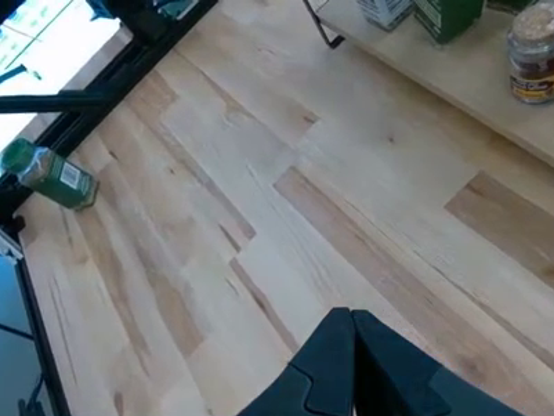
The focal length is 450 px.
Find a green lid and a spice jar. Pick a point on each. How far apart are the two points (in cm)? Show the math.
Green lid: at (17, 156), depth ≈ 52.5 cm
Spice jar: at (542, 29), depth ≈ 27.5 cm
Difference in the image plane ≈ 49.2 cm
Depth difference = 52.5 − 27.5 = 25.0 cm
Distance = √(difference in the image plane² + depth difference²) = √(49.2² + 25.0²) = 55.2 cm
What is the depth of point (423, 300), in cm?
34.7
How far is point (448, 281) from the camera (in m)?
0.344
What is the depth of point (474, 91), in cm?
35.0
